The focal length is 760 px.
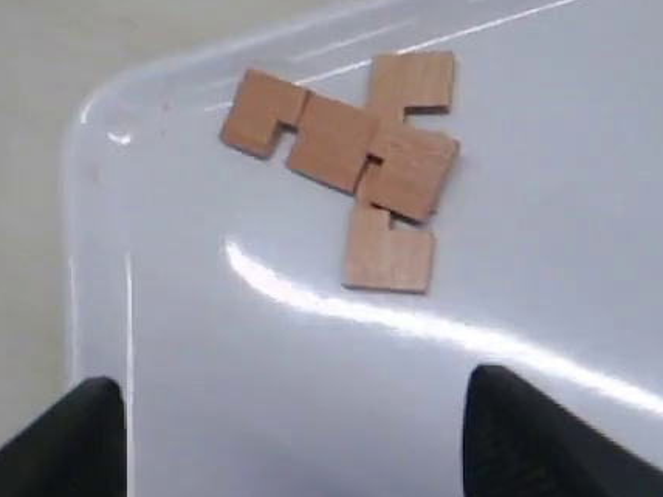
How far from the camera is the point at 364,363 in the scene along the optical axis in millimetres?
227

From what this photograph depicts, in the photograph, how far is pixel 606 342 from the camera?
215mm

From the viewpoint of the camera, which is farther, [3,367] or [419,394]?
[3,367]

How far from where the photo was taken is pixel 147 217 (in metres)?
0.26

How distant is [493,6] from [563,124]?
0.145 ft

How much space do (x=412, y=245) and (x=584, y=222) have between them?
4.8cm

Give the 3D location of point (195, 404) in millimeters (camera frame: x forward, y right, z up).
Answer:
(235, -42, -49)

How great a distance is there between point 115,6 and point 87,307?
11.6cm

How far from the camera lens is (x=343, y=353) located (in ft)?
0.75

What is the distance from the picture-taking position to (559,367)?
215 mm

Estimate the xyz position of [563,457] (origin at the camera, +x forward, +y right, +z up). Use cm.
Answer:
(8.9, 2.6, -2.4)

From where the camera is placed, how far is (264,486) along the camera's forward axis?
0.22 meters

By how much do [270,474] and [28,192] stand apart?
13.4cm

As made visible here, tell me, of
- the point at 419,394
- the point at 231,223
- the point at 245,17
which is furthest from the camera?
the point at 245,17

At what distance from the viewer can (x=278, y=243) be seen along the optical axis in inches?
9.52

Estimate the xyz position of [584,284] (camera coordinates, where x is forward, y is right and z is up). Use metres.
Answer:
(0.219, 0.070, -0.010)

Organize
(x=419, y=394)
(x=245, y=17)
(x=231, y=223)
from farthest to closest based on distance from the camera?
(x=245, y=17) > (x=231, y=223) > (x=419, y=394)

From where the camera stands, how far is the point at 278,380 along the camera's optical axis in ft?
0.76

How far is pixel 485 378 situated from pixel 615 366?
4.46 inches

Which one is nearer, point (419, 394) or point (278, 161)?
point (419, 394)

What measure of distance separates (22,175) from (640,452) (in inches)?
8.60

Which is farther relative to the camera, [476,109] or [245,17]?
[245,17]

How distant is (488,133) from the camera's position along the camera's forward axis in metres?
0.23
